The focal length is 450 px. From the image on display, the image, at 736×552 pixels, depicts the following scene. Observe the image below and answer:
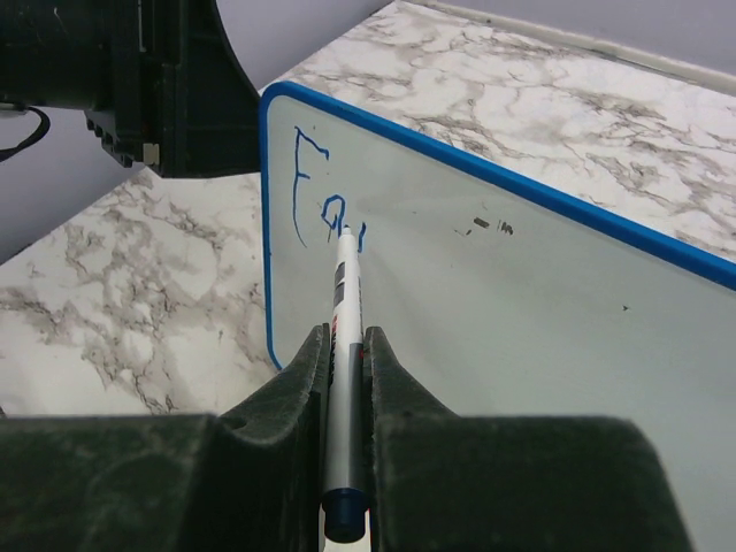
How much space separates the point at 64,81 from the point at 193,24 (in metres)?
0.057

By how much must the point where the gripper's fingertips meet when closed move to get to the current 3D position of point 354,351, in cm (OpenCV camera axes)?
(0.1, 0.1, -1.9)

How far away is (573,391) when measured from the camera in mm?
179

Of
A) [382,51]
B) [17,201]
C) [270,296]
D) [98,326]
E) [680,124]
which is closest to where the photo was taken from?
[270,296]

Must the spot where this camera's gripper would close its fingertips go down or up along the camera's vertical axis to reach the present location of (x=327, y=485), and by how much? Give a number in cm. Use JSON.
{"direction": "down", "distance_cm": 2.3}

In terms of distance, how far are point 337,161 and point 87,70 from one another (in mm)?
109

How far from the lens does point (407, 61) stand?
58.8 centimetres

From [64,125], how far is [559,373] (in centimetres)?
55.1

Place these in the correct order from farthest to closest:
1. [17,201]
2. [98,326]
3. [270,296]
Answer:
[17,201]
[98,326]
[270,296]

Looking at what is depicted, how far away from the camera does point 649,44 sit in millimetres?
539

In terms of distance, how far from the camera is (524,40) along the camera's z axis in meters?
0.582

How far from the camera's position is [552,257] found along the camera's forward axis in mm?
161

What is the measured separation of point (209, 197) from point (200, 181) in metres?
0.033

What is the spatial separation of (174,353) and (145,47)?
26.2 centimetres

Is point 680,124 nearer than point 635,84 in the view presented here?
Yes

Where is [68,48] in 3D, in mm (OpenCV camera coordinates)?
(-120, -91, 176)

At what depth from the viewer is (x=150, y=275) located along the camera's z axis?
0.436 meters

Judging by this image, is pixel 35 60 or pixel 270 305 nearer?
pixel 35 60

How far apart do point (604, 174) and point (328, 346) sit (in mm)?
403

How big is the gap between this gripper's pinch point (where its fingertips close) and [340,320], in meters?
0.009

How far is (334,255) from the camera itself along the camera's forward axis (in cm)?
24.3

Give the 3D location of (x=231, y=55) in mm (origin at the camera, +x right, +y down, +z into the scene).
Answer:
(-64, -103, 206)

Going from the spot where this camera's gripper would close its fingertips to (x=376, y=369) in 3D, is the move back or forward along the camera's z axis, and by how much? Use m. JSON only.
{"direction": "back", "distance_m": 0.040}

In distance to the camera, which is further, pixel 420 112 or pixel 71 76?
pixel 420 112

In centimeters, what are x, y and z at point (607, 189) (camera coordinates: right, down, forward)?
(22.3, -8.5, 42.2)

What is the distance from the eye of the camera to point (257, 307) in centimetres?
39.9

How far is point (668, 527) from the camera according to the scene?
30mm
